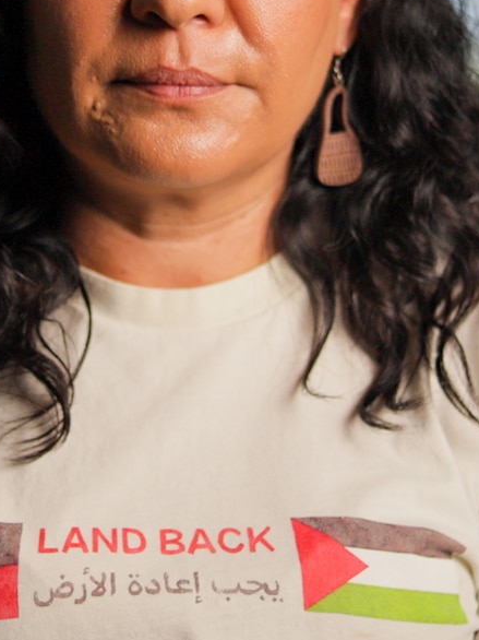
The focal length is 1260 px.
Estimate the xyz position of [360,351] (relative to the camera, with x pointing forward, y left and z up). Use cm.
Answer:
(116, -11, -3)

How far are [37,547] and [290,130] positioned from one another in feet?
1.37

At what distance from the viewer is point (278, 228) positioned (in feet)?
3.94

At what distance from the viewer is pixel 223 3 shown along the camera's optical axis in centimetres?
103

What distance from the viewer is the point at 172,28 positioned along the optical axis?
3.29ft

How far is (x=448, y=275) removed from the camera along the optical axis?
3.94 feet

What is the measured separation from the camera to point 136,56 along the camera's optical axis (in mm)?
1009

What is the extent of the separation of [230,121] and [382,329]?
25cm

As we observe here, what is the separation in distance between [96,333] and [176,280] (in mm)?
87

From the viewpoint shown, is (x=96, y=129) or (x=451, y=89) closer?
(x=96, y=129)

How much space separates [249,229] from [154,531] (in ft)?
0.97

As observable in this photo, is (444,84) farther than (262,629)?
Yes

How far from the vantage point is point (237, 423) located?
43.2 inches

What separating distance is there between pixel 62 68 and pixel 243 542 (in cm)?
42

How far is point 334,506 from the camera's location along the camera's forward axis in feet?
3.53

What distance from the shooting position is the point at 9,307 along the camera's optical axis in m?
1.13

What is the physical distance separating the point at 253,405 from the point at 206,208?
180 millimetres

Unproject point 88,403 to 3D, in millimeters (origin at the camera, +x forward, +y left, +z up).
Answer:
(1097, 131, -72)

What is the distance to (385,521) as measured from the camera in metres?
1.08

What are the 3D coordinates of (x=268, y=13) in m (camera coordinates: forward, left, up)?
(1.04, -0.03, 0.26)

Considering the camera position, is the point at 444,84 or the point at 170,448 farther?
the point at 444,84
